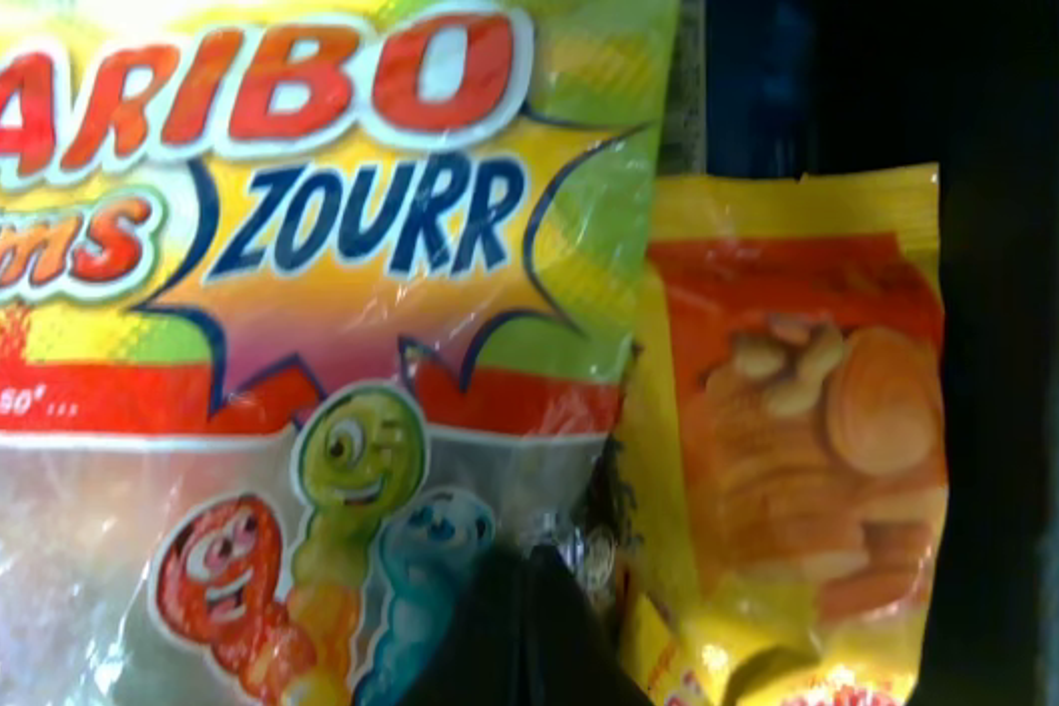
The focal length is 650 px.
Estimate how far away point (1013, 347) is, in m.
0.087
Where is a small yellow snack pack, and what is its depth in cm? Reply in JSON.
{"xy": [785, 468], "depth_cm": 8.6}
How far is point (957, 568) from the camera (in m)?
0.093
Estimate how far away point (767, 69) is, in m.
0.115
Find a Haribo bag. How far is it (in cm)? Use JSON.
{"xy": [263, 217], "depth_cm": 8.2}
